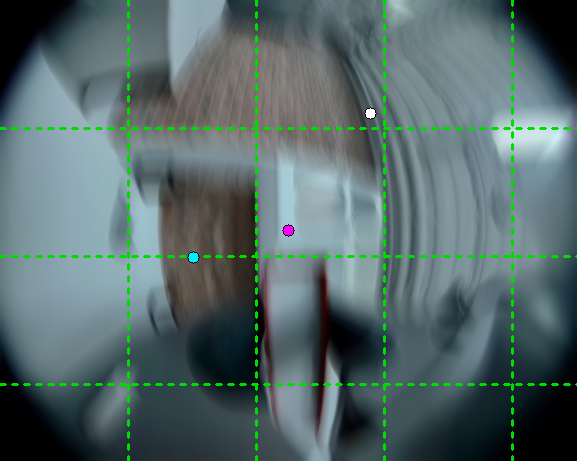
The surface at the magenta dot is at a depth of 39 centimetres.
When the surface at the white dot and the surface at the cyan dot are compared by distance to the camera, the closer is the surface at the cyan dot.
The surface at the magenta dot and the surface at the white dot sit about 184 centimetres from each other.
